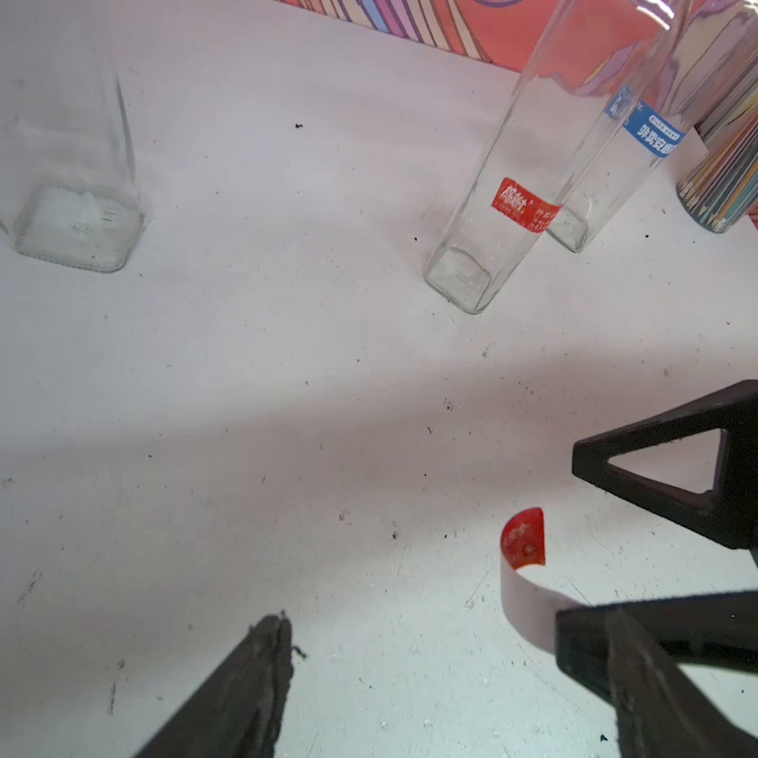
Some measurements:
Is the corked bottle at <477, 226> sitting left or right of the fingertips?

Right

How much should the hand move up or down, in its own frame, to line up with the corked bottle at <477, 226> in cm? Round it. Don't use digits.

Up: five centimetres

how much further forward from fingertips to the corked bottle at <477, 226>
[cm] Round it. Don't use digits.

Twenty-three centimetres

